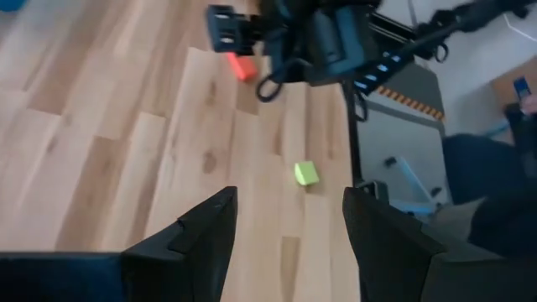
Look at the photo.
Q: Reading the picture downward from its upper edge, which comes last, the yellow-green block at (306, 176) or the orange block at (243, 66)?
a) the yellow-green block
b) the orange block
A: a) the yellow-green block
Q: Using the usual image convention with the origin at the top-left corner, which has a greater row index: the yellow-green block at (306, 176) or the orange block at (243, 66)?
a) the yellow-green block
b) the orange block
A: a) the yellow-green block
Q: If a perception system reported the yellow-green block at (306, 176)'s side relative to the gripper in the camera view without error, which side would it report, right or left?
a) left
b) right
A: b) right
